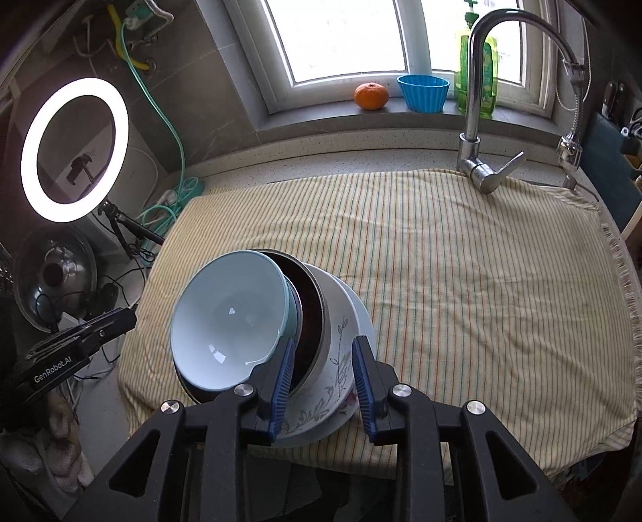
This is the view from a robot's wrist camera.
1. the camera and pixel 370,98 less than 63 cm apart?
Yes.
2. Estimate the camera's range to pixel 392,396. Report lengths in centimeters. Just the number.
7
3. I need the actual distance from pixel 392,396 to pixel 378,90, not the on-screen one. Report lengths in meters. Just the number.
0.53
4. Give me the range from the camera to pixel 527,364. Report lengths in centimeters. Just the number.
19
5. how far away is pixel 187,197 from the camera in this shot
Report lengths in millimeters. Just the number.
533
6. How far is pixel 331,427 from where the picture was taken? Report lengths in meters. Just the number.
0.19
